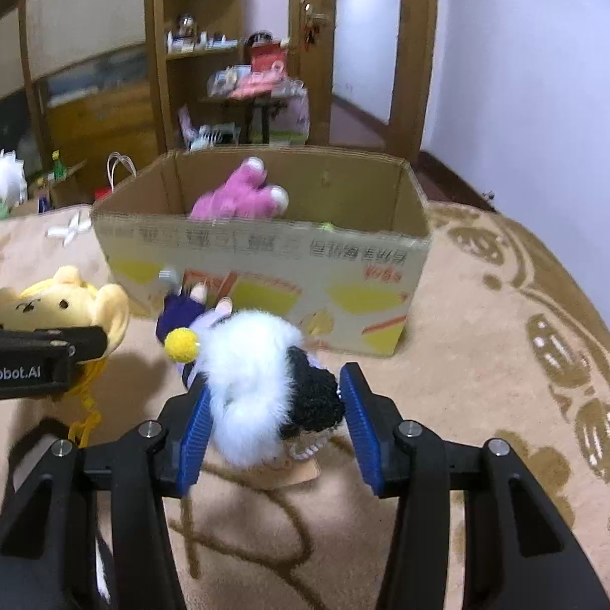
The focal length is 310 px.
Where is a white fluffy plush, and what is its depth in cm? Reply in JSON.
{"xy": [243, 352], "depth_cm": 10.4}
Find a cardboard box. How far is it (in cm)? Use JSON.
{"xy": [346, 282], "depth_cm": 18.9}
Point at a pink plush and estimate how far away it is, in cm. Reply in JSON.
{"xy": [240, 198], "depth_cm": 27.3}
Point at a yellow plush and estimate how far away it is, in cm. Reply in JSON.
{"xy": [65, 300], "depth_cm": 14.7}
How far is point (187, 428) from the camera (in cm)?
7.7
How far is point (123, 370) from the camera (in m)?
0.228
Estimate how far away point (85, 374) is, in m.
0.148
